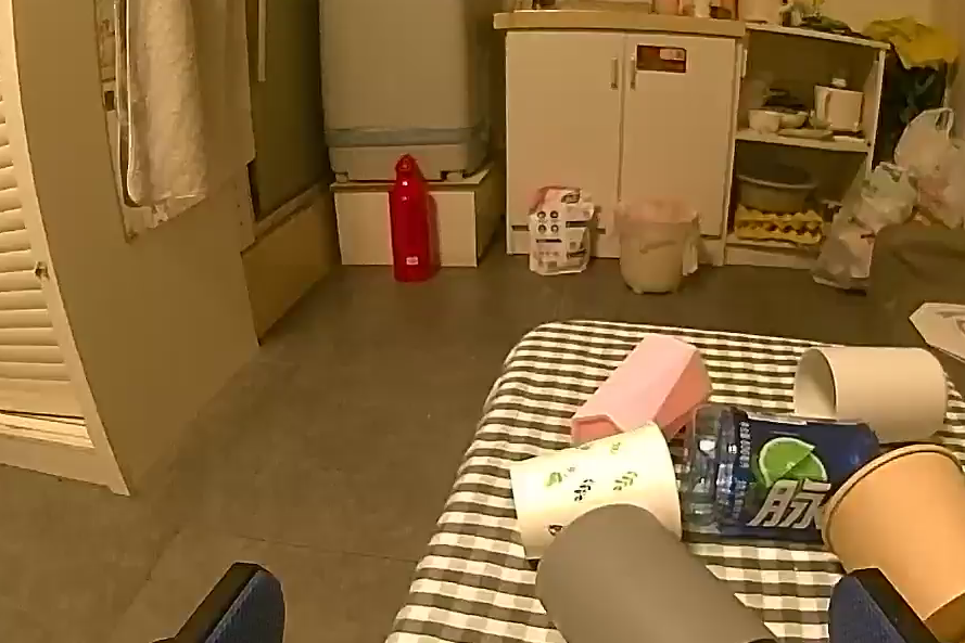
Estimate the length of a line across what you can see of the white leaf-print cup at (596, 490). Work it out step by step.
Real span ~ 8.3 cm
Edge pixels: (513, 504), (676, 477)
Apparent span = sqrt((676 - 513)**2 + (504 - 477)**2) = 165 px
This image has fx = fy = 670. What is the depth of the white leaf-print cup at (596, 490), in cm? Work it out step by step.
Distance from the camera = focal length * real span / apparent span = 670 * 8.3 / 165 = 33.7 cm
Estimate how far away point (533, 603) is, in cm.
33.3
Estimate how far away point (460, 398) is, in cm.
145.6
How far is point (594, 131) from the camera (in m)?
1.966
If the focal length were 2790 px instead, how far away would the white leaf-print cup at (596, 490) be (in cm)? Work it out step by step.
Distance from the camera = focal length * real span / apparent span = 2790 * 8.3 / 165 = 140.3 cm
